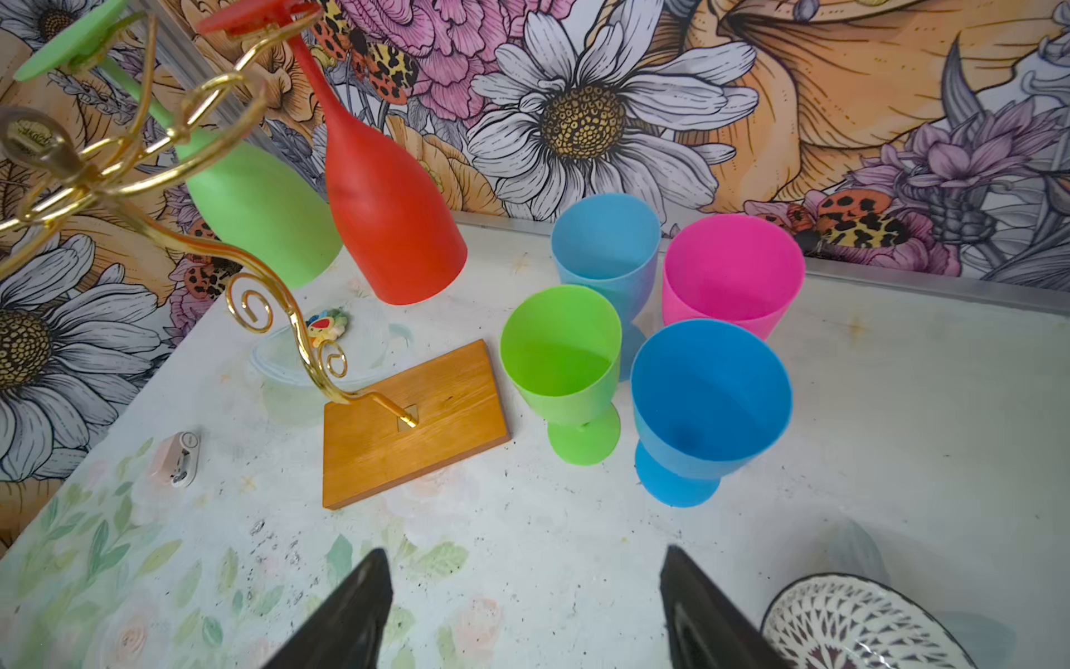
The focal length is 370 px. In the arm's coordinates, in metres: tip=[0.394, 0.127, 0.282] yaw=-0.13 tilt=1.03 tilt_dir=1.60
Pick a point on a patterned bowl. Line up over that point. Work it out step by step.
Patterned bowl: at (837, 621)
Going straight down, the gripper lands at: (599, 585)
Gap right in the image: about 0.163 m
Gap up in the image: about -0.022 m
Image right, in the arm's axes = (cos(yaw), sin(yaw)) = (cos(-0.13), sin(-0.13)) = (0.992, -0.130)
Image up, in the arm's axes = (-sin(yaw), cos(yaw)) = (0.130, 0.992)
Move = gap right * image right + gap up * image up = 0.163 * (0.992, -0.130) + (-0.022) * (0.130, 0.992) = (0.159, -0.043) m
Goal = tip + move = (0.394, 0.127) + (0.159, -0.043) = (0.553, 0.084) m
Distance to move = sqrt(0.159^2 + (-0.043)^2) = 0.165 m
Lined up to begin with (within 0.02 m)? 0.165 >= 0.02, so no
